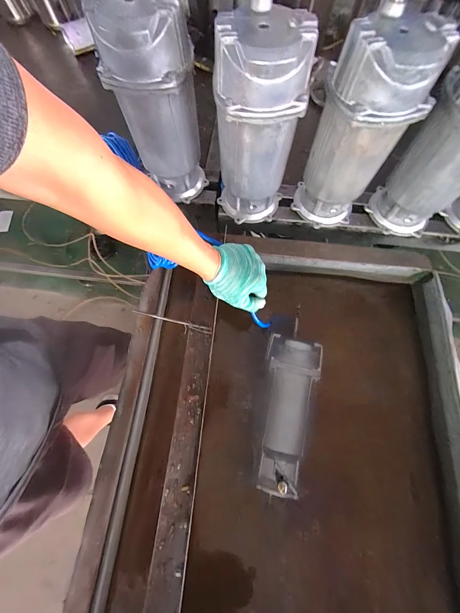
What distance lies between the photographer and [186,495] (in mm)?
398

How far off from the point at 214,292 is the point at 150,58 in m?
0.333

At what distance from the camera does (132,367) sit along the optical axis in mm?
461

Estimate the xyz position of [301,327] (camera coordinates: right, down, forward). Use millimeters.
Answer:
(190, 53, 666)

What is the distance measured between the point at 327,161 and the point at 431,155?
0.159 meters

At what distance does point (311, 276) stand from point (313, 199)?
191mm

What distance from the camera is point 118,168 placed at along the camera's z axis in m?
0.221

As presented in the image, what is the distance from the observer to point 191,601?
456 mm

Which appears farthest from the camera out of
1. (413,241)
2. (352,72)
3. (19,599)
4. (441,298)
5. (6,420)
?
(19,599)

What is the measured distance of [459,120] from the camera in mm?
327

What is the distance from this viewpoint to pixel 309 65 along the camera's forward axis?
0.297 meters

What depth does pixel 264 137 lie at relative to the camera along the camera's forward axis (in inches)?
13.94

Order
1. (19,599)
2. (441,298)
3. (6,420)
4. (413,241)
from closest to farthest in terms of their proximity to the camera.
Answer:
(6,420)
(441,298)
(413,241)
(19,599)

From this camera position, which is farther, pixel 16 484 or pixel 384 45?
pixel 16 484

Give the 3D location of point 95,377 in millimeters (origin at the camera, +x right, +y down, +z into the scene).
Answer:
(-333, 173, 639)

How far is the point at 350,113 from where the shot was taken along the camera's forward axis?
0.319 m

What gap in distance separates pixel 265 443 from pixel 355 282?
0.412m

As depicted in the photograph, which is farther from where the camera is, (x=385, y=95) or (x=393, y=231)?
(x=393, y=231)

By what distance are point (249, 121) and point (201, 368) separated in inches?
15.36

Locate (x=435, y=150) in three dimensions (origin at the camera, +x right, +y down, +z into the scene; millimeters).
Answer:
(318, -242, 373)

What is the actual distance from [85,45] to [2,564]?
1936 mm

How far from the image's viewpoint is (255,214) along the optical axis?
530 mm

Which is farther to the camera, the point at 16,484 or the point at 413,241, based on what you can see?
the point at 413,241
